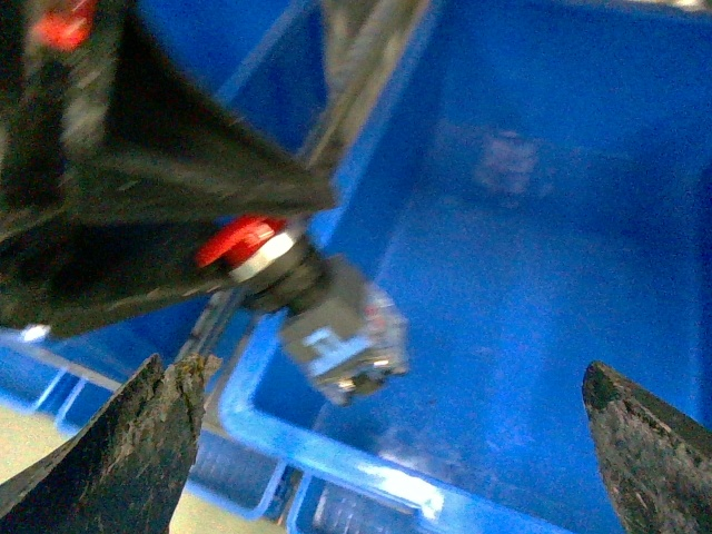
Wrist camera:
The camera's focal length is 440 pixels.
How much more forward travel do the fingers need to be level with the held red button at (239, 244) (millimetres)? 45 millimetres.
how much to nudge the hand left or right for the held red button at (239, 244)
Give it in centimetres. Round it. Left 4 centimetres.
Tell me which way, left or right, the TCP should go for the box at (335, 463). Left.
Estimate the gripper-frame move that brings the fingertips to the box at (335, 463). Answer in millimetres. Left 18 millimetres, down 114 millimetres and forward 60 millimetres.
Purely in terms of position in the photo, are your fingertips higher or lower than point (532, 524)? Higher.
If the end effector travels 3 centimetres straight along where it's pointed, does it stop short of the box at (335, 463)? Yep.
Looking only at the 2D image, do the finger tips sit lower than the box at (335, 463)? Nope.
